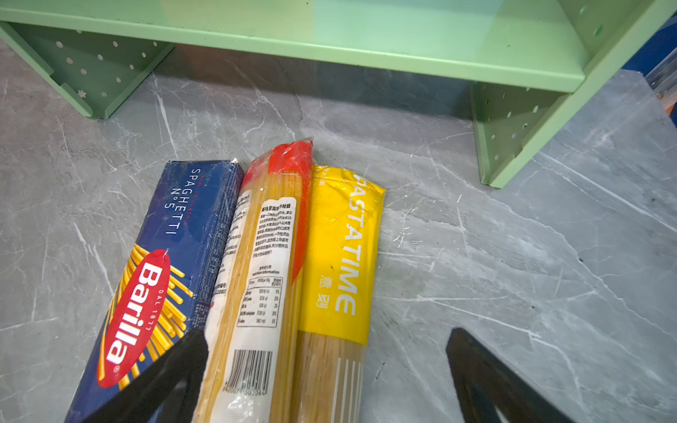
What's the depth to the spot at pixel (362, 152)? Approx. 291 millimeters
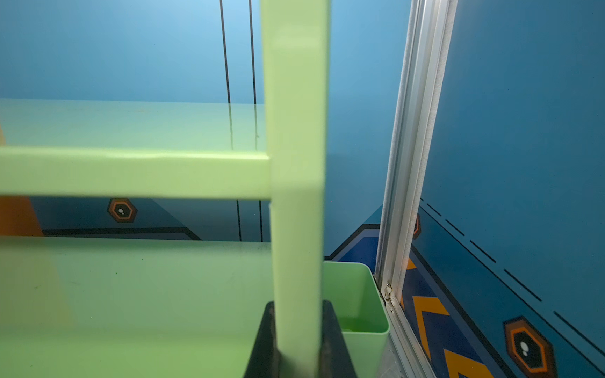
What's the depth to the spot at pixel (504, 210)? Approx. 220 millimeters
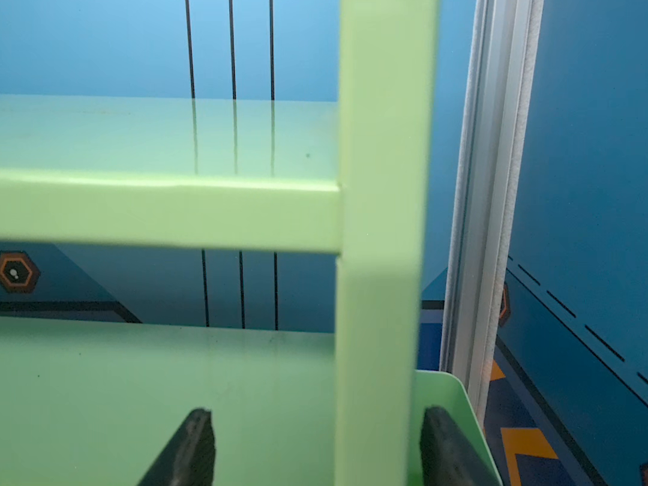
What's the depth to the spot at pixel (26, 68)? Approx. 345 millimeters
